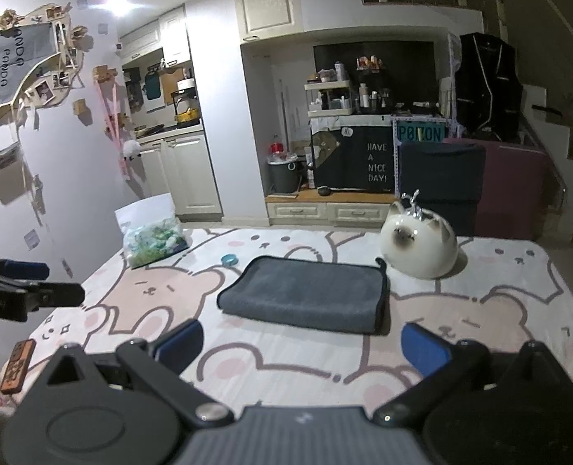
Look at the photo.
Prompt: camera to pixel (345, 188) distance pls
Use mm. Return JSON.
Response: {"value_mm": 2332}

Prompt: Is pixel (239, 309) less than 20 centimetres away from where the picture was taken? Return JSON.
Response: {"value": false}

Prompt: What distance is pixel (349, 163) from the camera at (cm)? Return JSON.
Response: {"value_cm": 222.6}

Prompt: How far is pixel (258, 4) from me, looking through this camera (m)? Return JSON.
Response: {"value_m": 1.718}

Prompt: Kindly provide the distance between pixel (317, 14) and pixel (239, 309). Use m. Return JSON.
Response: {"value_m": 1.960}

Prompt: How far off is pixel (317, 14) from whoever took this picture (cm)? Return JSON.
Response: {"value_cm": 165.2}

